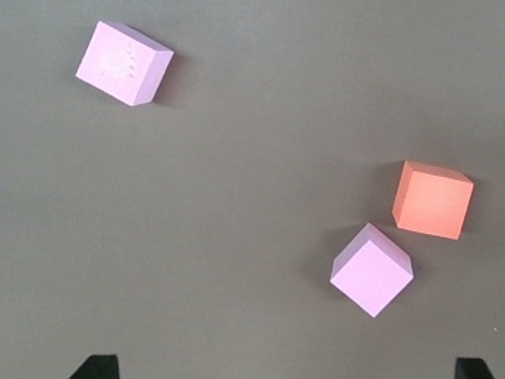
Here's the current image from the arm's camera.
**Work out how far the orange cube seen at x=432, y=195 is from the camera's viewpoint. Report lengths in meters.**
0.557 m.

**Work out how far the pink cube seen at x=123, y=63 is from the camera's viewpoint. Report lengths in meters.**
0.547 m.

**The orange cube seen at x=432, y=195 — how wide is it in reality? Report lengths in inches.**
2.8 in.

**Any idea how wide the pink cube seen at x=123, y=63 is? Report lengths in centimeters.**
7.6 cm.

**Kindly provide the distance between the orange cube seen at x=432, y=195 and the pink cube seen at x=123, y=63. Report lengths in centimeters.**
32.6 cm.

